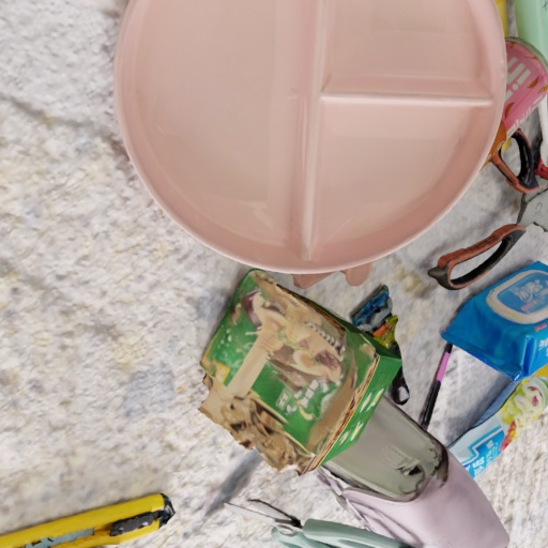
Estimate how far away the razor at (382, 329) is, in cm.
86.1
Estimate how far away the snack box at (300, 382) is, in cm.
72.0
